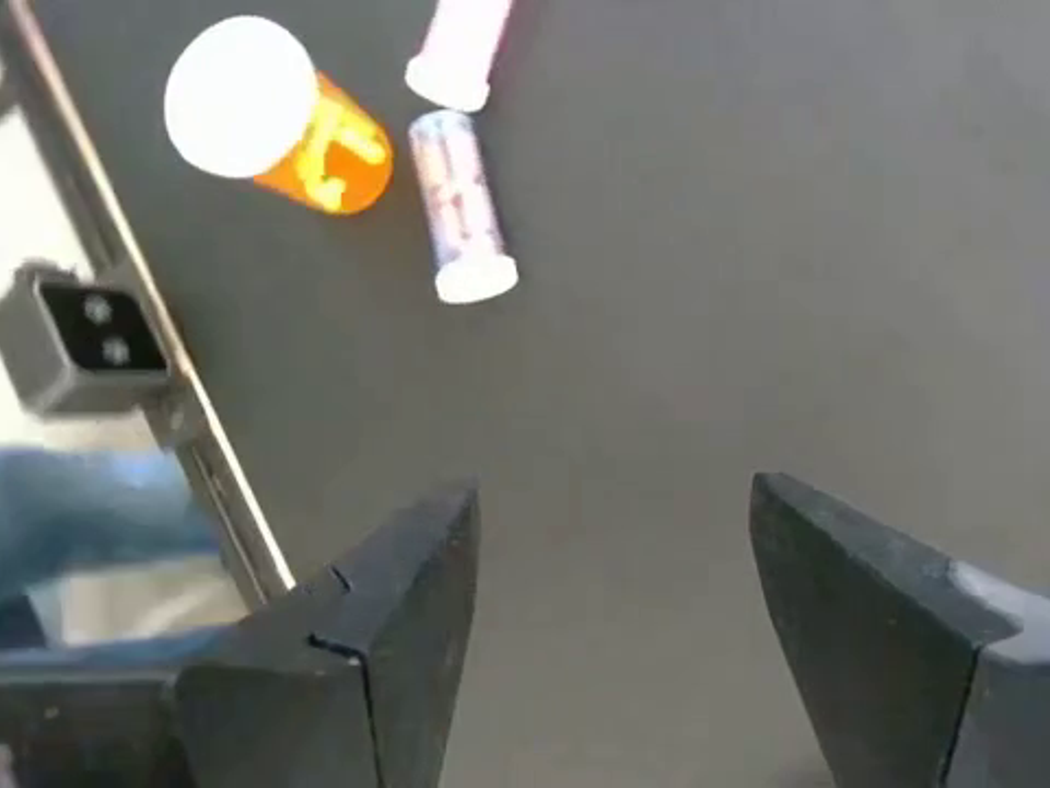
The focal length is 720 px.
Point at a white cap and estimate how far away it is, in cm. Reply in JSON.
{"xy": [241, 88], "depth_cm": 21.0}
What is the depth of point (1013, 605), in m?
0.065
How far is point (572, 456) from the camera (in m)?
0.251
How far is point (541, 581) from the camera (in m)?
0.253
